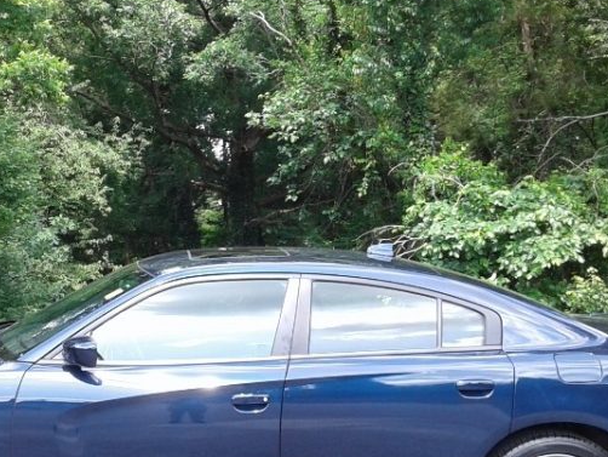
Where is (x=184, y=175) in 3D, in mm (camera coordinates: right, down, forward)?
(-3425, -1530, 24538)

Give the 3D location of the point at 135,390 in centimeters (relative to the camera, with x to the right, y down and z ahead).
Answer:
(-72, 69, 364)

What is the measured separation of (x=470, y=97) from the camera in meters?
14.4

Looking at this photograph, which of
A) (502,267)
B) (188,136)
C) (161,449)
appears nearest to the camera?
(161,449)

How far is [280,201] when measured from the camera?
938 inches

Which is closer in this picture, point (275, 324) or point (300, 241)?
point (275, 324)

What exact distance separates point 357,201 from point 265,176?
7.26m

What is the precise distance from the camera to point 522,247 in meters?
9.75

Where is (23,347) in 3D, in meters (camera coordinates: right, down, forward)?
(-1.28, 0.54, 3.85)

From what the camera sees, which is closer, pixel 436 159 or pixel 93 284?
pixel 93 284

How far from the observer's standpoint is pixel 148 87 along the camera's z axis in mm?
21985

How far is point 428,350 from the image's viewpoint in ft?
12.9

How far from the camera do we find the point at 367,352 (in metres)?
3.89

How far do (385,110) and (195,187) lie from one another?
12785 millimetres

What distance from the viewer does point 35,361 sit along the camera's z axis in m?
3.70

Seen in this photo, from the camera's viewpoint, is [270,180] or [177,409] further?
[270,180]

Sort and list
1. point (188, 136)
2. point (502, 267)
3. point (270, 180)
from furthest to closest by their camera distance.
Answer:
point (188, 136) → point (270, 180) → point (502, 267)

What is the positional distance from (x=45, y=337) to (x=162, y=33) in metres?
16.1

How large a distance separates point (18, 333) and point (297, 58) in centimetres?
1287

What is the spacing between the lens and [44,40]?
16881 millimetres

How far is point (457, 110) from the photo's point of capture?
1418cm

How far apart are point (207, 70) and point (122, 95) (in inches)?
186

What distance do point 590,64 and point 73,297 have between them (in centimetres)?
1226
